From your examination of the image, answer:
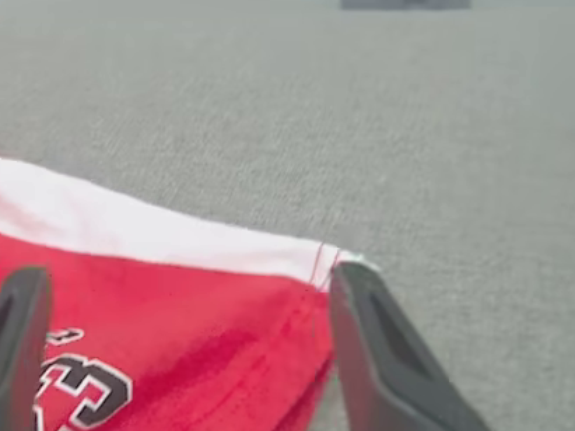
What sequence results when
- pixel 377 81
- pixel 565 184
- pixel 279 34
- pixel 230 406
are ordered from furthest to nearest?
pixel 279 34, pixel 377 81, pixel 565 184, pixel 230 406

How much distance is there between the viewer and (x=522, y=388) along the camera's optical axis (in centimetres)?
19.7

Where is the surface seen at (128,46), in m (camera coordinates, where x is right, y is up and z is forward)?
(-0.089, 0.095, 0.378)

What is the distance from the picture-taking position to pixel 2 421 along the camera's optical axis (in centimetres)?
8.0

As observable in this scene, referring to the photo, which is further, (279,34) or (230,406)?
(279,34)

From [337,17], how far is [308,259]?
205 mm

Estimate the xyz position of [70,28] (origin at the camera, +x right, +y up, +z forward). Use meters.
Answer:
(-0.134, 0.116, 0.412)

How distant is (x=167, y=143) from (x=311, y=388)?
0.140 m

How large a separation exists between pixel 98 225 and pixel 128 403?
0.252ft

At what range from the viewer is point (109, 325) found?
0.646 ft

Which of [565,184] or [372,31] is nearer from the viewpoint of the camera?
[565,184]

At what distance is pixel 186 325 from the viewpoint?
0.193 metres

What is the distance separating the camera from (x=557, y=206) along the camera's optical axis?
24.2 centimetres

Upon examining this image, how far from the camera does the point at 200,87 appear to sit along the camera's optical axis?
12.91 inches

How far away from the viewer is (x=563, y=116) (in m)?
0.275

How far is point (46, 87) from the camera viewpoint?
0.354 meters

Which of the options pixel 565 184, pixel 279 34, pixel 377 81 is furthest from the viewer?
pixel 279 34

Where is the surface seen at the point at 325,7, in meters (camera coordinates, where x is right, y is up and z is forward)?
(0.034, 0.200, 0.679)

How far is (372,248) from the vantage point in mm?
237

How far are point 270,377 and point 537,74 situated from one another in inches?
7.08

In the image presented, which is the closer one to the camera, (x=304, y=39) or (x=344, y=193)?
(x=344, y=193)

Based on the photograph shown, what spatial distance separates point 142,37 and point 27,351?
1.073ft
